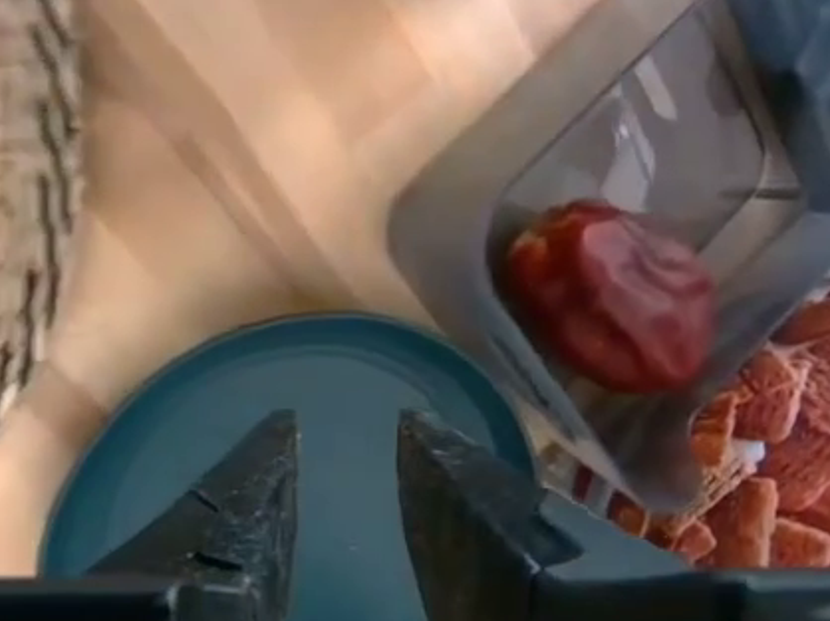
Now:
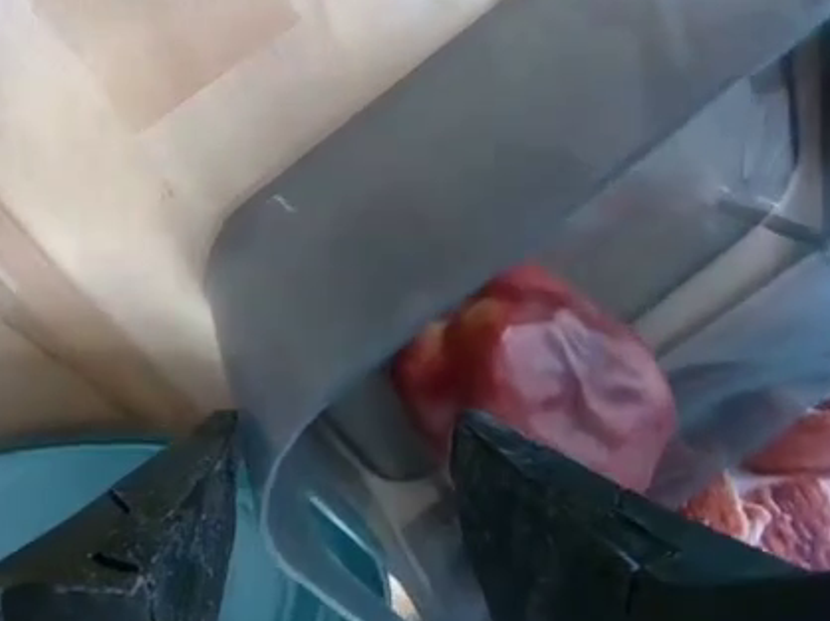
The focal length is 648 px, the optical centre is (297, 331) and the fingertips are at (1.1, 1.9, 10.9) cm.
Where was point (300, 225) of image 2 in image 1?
[443, 189]
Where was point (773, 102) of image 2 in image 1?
[739, 121]
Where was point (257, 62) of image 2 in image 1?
[412, 106]
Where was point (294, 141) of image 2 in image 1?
[435, 151]
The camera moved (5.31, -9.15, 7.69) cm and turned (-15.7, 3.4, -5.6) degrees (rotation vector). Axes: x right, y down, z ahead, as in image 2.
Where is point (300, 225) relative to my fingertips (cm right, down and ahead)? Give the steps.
Match in image 1: (443, 189)
Lens distortion: small
With the camera's turn undone = (443, 189) rotated by (15.7, -3.4, 5.6) degrees = (439, 4)
Disparity in y = 4 - 225 = -221 px
Pixels from centre = 4 - 331 = -327 px
Depth = (focal length * move down - pixels from centre * move ahead) / disparity = (648 * (-9.15) - (-327) * 7.69) / (-221) = (-5929.2 - (-2514.63)) / (-221) = -3414.57 / (-221) = 15.5 cm
Right of the camera = (x - centre x) * depth / focal length = (300 - 297) * 15.5 / 648 = 0.1 cm
Down from the camera = (y - centre y) * depth / focal length = (225 - 331) * 15.5 / 648 = -2.5 cm
From the fingertips = (right, down, depth) - fingertips = (0.1, -2.5, 15.5) - (1.1, 1.9, 10.9) = (-1.0, -4.4, 4.6) cm
Is that point where the fingertips would close? no
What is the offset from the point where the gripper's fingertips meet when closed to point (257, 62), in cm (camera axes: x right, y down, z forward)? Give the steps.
Match in image 1: (412, 106)
Lens distortion: small
With the camera's turn undone = (412, 106) rotated by (15.7, -3.4, 5.6) degrees = (420, -103)
Disparity in y = -103 - 62 = -165 px
Pixels from centre = -103 - 331 = -434 px
Depth = (focal length * move down - pixels from centre * move ahead) / disparity = (648 * (-9.15) - (-434) * 7.69) / (-165) = (-5929.2 - (-3337.46)) / (-165) = -2591.74 / (-165) = 15.7 cm
Right of the camera = (x - centre x) * depth / focal length = (257 - 297) * 15.7 / 648 = -1.0 cm
Down from the camera = (y - centre y) * depth / focal length = (62 - 331) * 15.7 / 648 = -6.5 cm
From the fingertips = (right, down, depth) - fingertips = (-1.0, -6.5, 15.7) - (1.1, 1.9, 10.9) = (-2.1, -8.4, 4.8) cm
Is that point where the fingertips would close? no
